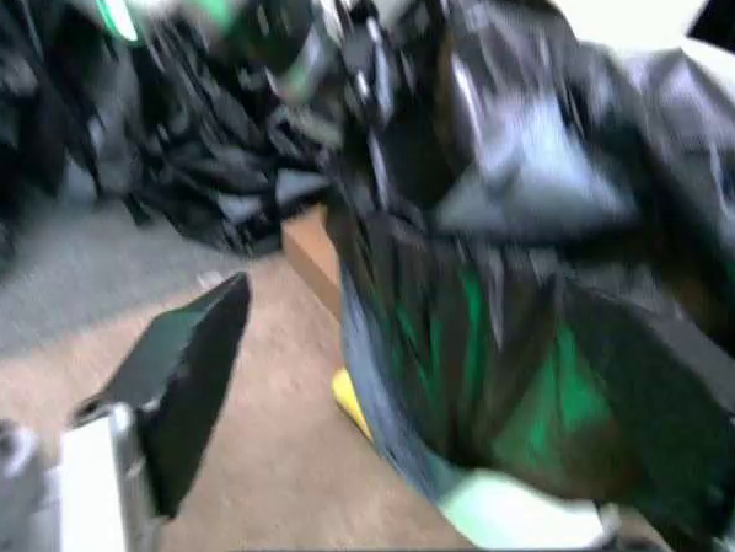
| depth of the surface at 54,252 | 76.2 cm. |
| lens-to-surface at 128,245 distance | 79.2 cm. |
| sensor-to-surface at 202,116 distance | 77.7 cm. |
